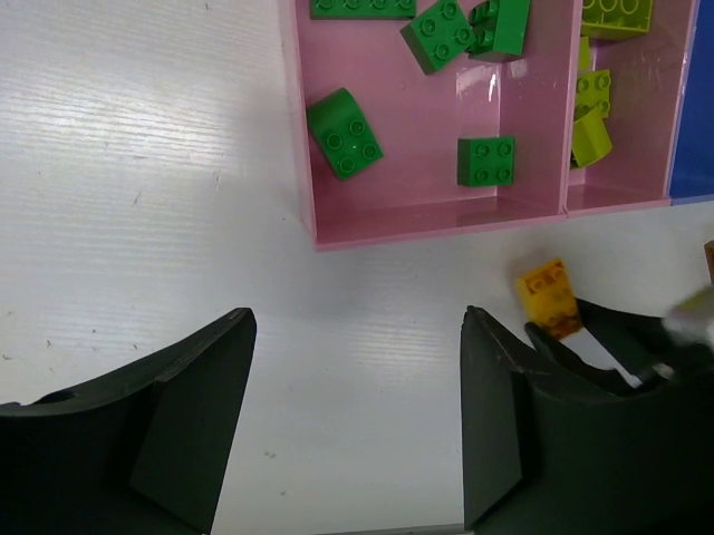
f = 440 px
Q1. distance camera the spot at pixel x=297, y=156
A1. I'd say 10.6 in.

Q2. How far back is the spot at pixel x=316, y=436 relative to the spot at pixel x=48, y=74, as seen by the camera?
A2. by 4.2 in

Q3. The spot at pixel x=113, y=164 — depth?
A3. About 10.3 in.

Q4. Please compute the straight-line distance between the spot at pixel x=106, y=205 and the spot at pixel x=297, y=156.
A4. ~4.7 in

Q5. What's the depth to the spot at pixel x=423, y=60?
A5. It's 10.7 in away.

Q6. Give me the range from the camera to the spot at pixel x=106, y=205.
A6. Somewhere near 10.5 in.

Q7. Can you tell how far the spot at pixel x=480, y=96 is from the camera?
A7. 11.6 in or so.

